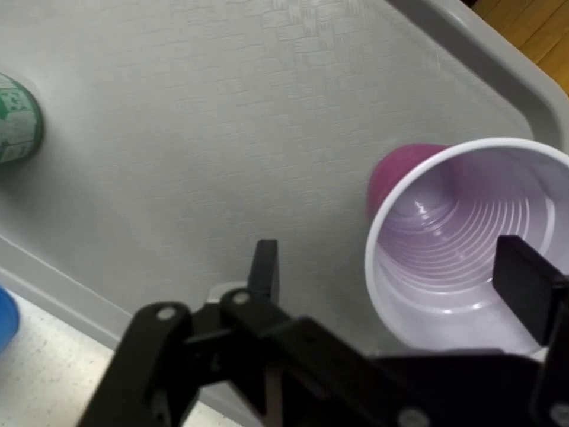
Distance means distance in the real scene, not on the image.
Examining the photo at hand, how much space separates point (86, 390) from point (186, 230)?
15.7cm

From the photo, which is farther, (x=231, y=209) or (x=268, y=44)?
(x=231, y=209)

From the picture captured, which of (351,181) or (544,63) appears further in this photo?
(544,63)

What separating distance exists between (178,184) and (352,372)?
22.3cm

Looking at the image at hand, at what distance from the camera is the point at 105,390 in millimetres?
85

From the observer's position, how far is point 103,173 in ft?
0.927

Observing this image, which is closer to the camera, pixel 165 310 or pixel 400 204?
pixel 165 310

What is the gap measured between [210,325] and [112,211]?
0.201 m

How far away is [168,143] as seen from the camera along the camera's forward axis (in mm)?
274

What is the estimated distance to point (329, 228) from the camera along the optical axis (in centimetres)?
28.4

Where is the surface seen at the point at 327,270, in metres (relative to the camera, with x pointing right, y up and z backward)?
(0.029, -0.038, -0.293)

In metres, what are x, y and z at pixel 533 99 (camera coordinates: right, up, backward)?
(0.144, 0.066, -0.243)

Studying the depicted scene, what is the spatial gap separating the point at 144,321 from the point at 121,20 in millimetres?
211

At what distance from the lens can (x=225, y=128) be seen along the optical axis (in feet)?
0.883

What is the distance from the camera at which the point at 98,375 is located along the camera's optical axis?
0.334m

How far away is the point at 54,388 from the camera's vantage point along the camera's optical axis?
1.112 feet

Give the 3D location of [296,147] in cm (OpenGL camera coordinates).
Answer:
(0.8, 4.1, -27.0)

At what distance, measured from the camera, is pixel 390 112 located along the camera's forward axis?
0.854ft

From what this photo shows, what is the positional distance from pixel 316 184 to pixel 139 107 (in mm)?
118

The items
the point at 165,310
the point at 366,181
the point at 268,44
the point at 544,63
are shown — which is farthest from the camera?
the point at 544,63

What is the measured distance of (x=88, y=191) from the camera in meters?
0.287

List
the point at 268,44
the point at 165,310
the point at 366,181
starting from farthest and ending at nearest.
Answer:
the point at 366,181
the point at 268,44
the point at 165,310

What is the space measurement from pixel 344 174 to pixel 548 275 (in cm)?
15.8
